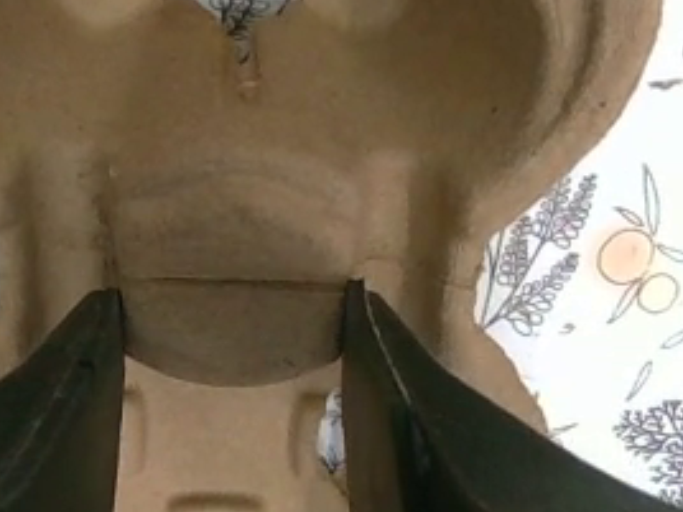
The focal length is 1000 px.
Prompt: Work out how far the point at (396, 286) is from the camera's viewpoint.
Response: 0.152 m

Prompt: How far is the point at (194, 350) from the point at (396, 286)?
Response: 0.031 m

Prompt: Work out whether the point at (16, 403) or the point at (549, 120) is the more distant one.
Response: the point at (549, 120)

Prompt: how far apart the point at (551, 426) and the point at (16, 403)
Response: 0.139 m

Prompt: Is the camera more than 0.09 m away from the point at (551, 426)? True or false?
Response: true

